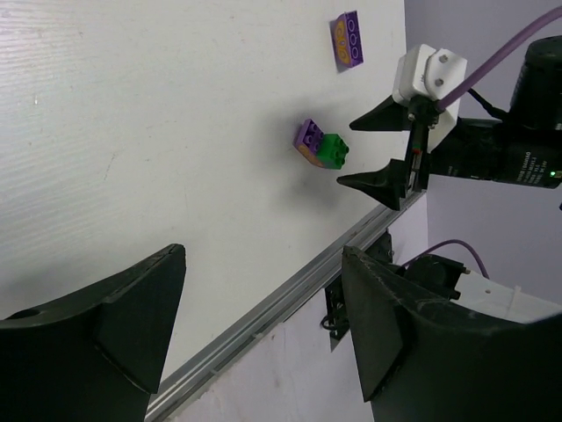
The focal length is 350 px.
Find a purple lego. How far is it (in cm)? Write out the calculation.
Location: (346, 37)
Edges: (333, 41), (359, 38)
Span in the image = √((359 − 333)² + (41 − 38)²) = 26 px
Physical span ≈ 3.3 cm
Distance = focal length × physical span / span in the image = 350 × 3.3 / 26 = 44.4 cm
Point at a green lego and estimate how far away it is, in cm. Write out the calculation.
Location: (332, 151)
Edges: (326, 168), (339, 136)
Span in the image = √((339 − 326)² + (168 − 136)²) = 35 px
Physical span ≈ 4.2 cm
Distance = focal length × physical span / span in the image = 350 × 4.2 / 35 = 42.0 cm
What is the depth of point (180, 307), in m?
0.324
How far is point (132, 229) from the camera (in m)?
0.279
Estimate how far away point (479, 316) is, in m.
0.074
